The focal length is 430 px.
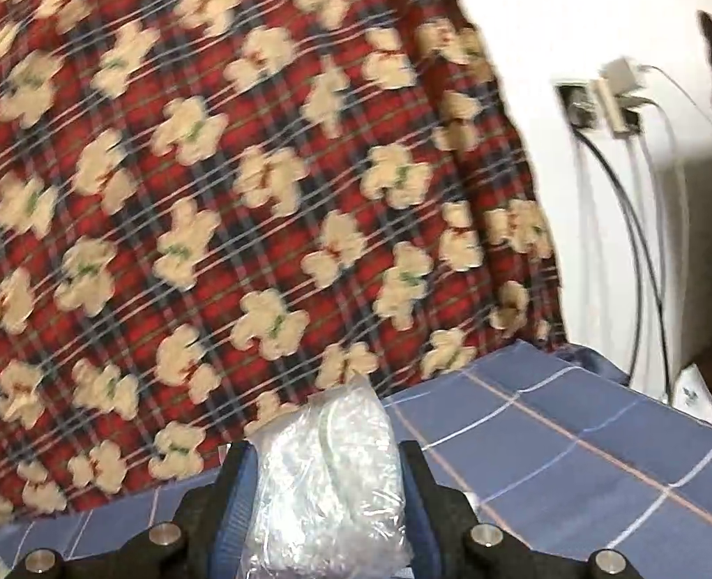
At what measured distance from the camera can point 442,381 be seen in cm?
45.1

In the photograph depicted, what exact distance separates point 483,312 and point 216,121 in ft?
1.166

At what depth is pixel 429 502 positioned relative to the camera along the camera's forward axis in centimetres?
8.6

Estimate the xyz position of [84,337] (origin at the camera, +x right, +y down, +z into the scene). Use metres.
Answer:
(-0.268, 0.041, 0.361)

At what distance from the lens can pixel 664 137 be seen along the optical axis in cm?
50.5

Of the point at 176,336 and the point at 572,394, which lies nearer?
the point at 572,394

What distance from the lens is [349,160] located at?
1.382 ft

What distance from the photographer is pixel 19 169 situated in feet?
1.033

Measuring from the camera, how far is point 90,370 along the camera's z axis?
0.366 m

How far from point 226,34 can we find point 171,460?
457mm

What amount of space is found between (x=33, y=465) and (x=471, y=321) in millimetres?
531

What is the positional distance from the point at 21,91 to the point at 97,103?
3.51 inches

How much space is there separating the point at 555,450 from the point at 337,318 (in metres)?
0.245

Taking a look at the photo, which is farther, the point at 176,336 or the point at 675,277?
the point at 675,277

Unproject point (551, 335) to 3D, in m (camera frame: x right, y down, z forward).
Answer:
(0.238, 0.050, 0.481)

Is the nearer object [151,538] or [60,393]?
[151,538]

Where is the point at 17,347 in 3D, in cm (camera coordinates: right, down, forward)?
(-34.0, 4.8, 33.1)

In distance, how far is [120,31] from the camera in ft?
1.109

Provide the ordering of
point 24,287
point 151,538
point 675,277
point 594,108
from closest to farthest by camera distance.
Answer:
1. point 151,538
2. point 24,287
3. point 594,108
4. point 675,277

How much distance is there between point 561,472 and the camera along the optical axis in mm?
254

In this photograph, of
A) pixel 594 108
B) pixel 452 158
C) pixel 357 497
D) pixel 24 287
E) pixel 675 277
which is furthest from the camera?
pixel 675 277

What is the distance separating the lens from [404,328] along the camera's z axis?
0.456 meters

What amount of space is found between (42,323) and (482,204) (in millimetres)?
476
